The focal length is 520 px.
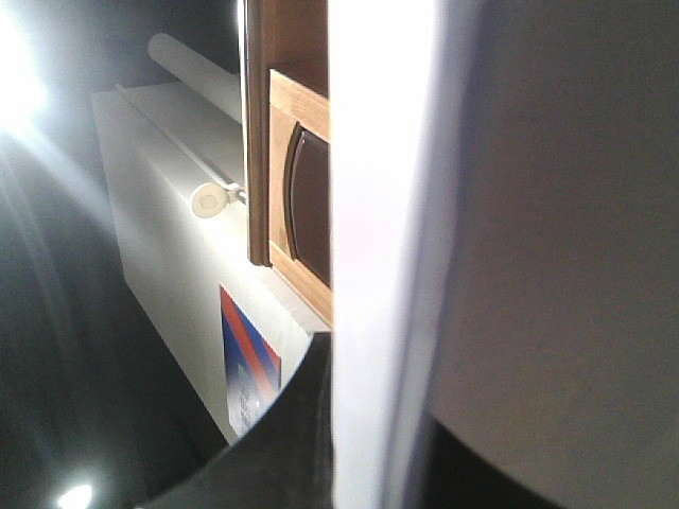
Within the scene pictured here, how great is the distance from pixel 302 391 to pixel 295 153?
2.859 feet

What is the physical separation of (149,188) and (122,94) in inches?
22.74

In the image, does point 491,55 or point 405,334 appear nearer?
point 405,334

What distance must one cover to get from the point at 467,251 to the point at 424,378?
0.417ft

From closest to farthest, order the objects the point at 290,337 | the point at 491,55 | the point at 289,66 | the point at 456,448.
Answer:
the point at 456,448
the point at 491,55
the point at 289,66
the point at 290,337

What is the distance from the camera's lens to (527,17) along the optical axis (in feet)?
0.601

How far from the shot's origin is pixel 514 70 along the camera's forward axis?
9.73 inches

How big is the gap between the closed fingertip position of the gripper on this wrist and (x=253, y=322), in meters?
1.282

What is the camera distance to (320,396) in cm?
8.7

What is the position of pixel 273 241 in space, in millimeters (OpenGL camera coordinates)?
(-143, -9, -1125)

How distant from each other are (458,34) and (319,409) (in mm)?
59

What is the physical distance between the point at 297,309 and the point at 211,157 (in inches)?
31.36

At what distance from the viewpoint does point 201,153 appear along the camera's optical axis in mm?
1766

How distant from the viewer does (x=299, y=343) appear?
1157mm

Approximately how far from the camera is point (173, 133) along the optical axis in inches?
74.00

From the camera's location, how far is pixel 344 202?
0.067 meters

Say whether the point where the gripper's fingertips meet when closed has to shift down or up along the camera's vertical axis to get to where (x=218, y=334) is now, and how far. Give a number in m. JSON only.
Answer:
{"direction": "down", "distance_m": 0.282}

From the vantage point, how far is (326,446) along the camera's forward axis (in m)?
0.074

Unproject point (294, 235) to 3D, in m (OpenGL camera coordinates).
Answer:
(-0.091, 0.003, -1.051)

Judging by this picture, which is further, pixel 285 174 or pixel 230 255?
pixel 230 255

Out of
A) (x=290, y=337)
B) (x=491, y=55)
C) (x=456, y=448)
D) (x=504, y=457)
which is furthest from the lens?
(x=290, y=337)

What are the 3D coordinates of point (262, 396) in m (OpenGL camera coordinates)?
(-0.218, -0.451, -1.492)

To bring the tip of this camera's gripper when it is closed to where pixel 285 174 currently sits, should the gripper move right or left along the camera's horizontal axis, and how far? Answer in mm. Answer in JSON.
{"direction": "left", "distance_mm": 102}

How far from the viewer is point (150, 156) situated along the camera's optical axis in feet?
5.744

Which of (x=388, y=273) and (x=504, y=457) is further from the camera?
(x=504, y=457)

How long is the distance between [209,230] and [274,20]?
0.688m

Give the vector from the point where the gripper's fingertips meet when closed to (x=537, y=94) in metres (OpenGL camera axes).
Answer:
(0.109, 0.108, -0.170)
